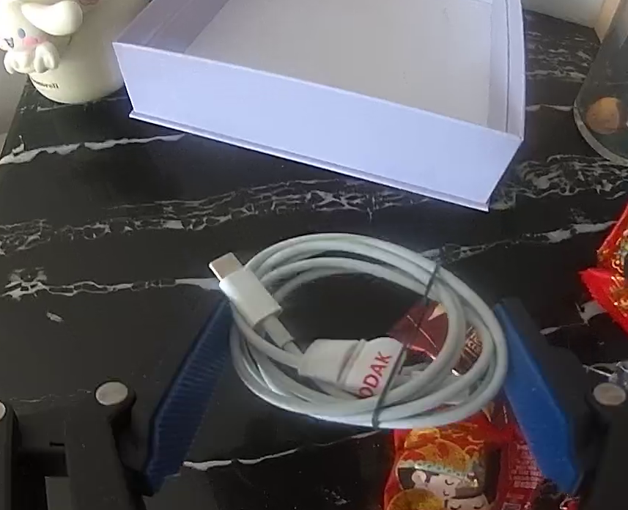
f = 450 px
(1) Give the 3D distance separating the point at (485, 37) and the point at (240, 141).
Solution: Approximately 210mm.
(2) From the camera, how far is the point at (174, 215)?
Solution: It's roughly 229mm from the lens.
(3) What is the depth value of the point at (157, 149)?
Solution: About 248mm.
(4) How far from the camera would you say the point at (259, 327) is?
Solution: Around 113mm.
